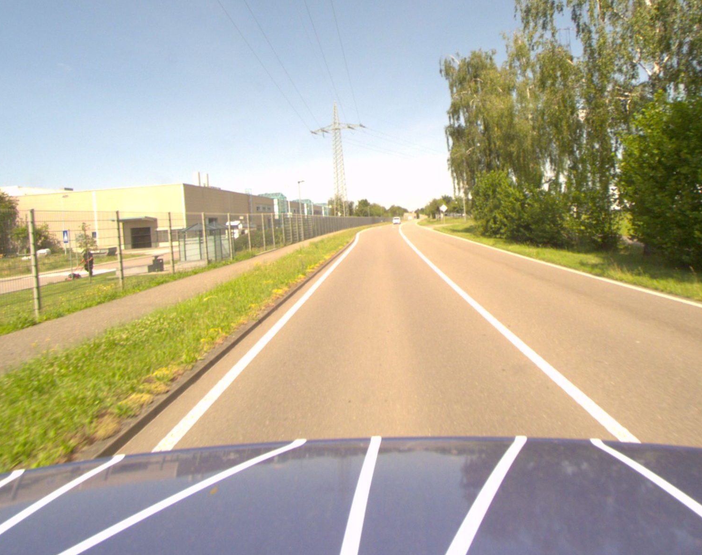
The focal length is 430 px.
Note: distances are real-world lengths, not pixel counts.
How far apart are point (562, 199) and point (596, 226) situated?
12.7 ft

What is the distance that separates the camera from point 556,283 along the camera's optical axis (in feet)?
31.6

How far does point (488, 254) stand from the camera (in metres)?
16.8

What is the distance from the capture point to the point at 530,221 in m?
19.3

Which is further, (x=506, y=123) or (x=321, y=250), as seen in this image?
(x=506, y=123)

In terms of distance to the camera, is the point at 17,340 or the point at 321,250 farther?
the point at 321,250

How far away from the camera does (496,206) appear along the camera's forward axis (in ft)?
83.7

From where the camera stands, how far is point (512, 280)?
414 inches

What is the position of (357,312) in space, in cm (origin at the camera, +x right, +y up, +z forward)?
(16, -60, 786)

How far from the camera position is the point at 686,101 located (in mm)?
9999

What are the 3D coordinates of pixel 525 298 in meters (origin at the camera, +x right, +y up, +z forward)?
(3.46, -0.39, 8.31)

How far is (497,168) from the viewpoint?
30.3 metres

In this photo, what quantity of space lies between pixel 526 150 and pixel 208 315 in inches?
704

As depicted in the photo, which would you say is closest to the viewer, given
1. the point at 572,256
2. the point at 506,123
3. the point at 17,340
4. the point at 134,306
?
the point at 17,340

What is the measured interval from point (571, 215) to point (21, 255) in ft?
59.6

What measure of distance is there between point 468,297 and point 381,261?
770 cm

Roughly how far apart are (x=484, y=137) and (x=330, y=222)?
23.9 metres

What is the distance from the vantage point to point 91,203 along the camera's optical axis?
73584 mm

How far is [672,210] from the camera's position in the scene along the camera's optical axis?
29.4 feet

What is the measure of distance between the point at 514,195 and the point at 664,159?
10.5 m

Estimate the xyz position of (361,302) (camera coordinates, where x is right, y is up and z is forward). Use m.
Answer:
(0.27, -0.47, 8.66)

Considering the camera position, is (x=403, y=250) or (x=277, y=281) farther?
(x=403, y=250)

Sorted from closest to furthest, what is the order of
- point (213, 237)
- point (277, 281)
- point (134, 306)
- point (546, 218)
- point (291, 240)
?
1. point (134, 306)
2. point (277, 281)
3. point (213, 237)
4. point (546, 218)
5. point (291, 240)
